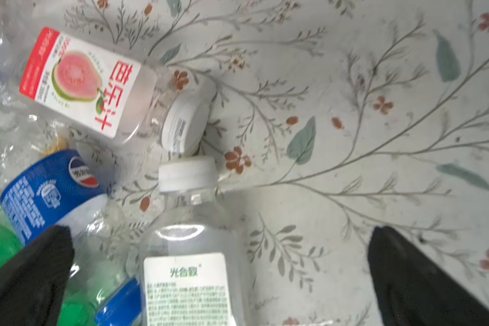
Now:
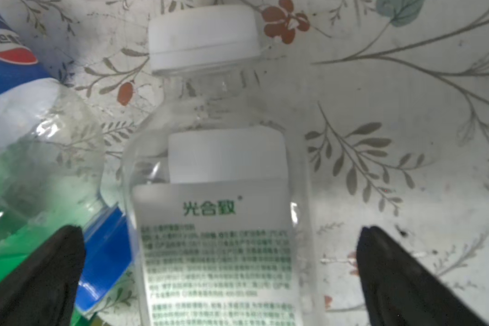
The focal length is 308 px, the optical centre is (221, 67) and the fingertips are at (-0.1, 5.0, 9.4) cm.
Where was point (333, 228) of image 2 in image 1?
[272, 301]
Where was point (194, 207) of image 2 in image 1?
[176, 271]
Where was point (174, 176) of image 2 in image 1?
[166, 252]
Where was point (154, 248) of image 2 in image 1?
[154, 298]
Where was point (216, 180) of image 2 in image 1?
[188, 255]
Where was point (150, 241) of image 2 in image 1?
[151, 293]
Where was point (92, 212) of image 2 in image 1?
[119, 280]
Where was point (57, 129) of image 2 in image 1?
[102, 227]
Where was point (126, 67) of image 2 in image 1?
[146, 187]
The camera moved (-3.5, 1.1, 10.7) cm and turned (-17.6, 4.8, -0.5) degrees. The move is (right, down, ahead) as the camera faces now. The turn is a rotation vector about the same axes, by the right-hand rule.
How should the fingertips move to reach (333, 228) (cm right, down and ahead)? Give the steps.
Match in image 1: (272, 301)
Lens distortion: small
Without the rotation = (272, 301) rotated by (17.6, -4.8, 0.5) degrees = (238, 176)
Shift in x = 238 - 333 = -95 px
Pixels from centre = 238 - 221 = 17 px
Depth = (focal length * move right - pixels from centre * move ahead) / shift = (308 * (-3.5) - 17 * 10.7) / (-95) = (-1078 - 181.9) / (-95) = -1259.9 / (-95) = 13.3 cm
Right of the camera: about 4.9 cm
Down from the camera: about 6.5 cm
From the fingertips = (right, down, depth) - fingertips = (4.9, 6.5, 13.3) - (-0.1, 5.0, 9.4) = (5.0, 1.5, 3.9) cm
Between the fingers? no
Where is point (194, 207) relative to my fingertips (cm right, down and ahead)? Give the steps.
Match in image 1: (176, 271)
Lens distortion: small, but non-square pixels can throw off triangulation
Estimated depth: about 9.9 cm
Right of the camera: about -0.8 cm
Down from the camera: about 4.2 cm
From the fingertips = (right, down, depth) - fingertips = (-0.8, 4.2, 9.9) - (-0.1, 5.0, 9.4) = (-0.7, -0.8, 0.5) cm
Between the fingers? maybe
